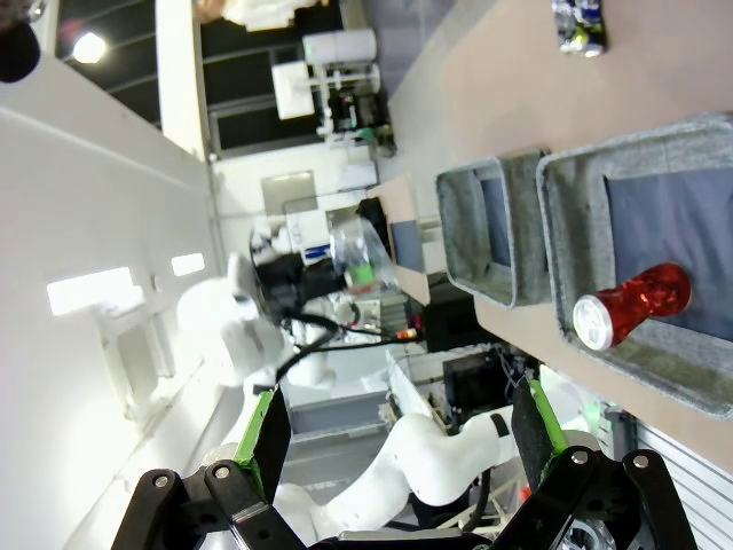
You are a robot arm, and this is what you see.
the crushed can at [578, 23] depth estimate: 34.6 cm
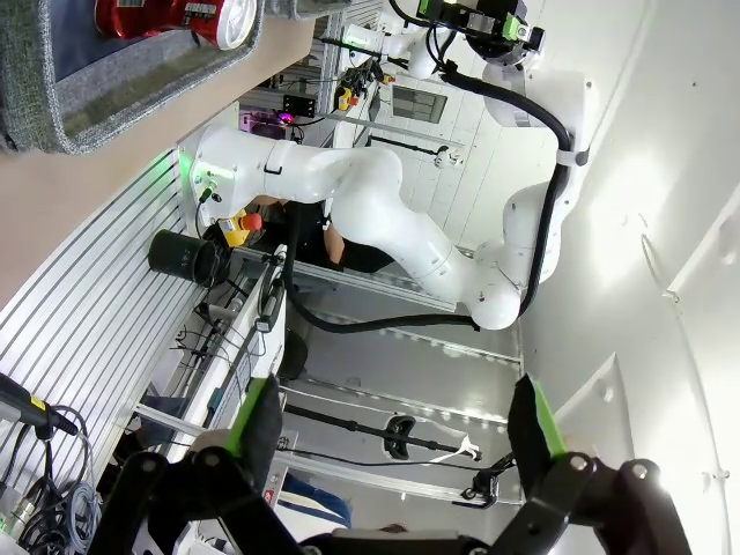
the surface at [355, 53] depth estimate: 165.4 cm
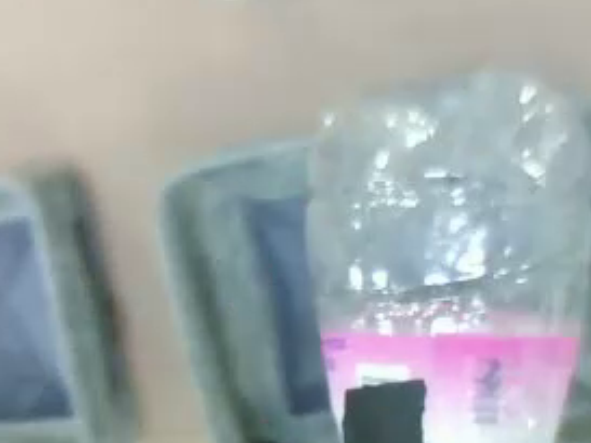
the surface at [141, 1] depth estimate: 56.6 cm
